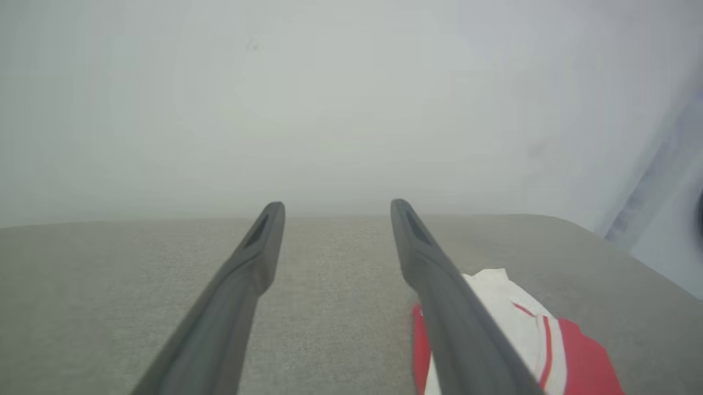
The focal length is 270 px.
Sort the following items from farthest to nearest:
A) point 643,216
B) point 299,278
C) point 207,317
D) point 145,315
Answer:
point 643,216 → point 299,278 → point 145,315 → point 207,317

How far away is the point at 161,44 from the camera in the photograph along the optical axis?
0.438 meters

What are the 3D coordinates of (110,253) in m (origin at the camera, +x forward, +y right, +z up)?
(0.317, -0.291, -0.079)

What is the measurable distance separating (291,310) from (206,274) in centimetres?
11.1

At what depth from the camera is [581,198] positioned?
2.816 feet

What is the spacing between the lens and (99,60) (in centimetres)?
42.5

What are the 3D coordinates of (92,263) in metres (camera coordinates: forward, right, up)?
(0.297, -0.295, -0.086)

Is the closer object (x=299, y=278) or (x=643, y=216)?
(x=299, y=278)

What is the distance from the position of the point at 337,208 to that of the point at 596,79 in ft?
2.470

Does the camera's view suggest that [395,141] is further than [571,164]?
No

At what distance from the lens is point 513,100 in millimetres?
640

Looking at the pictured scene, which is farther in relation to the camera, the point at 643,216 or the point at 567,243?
the point at 643,216

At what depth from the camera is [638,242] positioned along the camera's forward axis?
88.8 centimetres

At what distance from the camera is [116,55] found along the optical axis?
42.8 centimetres

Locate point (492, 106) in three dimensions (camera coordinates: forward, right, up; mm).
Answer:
(635, 341, 196)

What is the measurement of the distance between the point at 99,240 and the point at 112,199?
0.793ft

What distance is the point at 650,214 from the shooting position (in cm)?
85.2

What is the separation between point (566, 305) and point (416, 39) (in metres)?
0.510

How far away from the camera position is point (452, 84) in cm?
58.9

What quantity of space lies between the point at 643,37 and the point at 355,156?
32.60 inches

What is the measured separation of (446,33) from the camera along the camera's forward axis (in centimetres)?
54.1

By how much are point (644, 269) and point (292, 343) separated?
1.990 feet

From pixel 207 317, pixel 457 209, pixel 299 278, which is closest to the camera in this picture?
pixel 207 317
